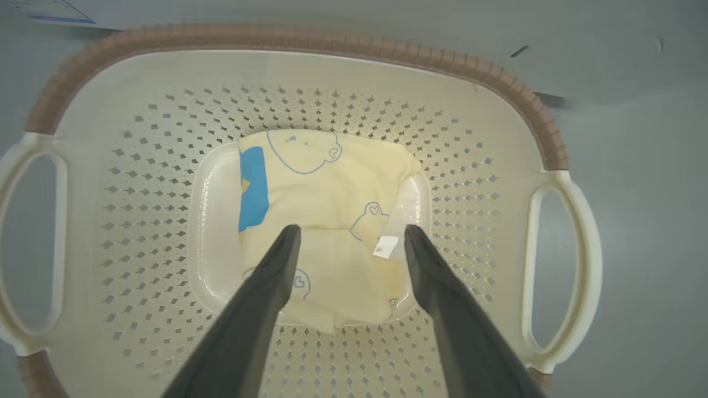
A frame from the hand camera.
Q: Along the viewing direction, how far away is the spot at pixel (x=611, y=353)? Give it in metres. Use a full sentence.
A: The spot at pixel (x=611, y=353) is at a depth of 0.32 metres.
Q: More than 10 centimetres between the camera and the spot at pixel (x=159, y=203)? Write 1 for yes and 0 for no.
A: 1
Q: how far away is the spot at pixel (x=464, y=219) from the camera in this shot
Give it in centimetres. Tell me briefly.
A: The spot at pixel (x=464, y=219) sits 22 centimetres from the camera.
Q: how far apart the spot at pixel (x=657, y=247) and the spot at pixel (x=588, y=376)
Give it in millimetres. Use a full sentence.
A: A straight line from the spot at pixel (x=657, y=247) to the spot at pixel (x=588, y=376) would be 183 millimetres long.
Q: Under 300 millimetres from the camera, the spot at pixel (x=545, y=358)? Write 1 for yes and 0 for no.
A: 1
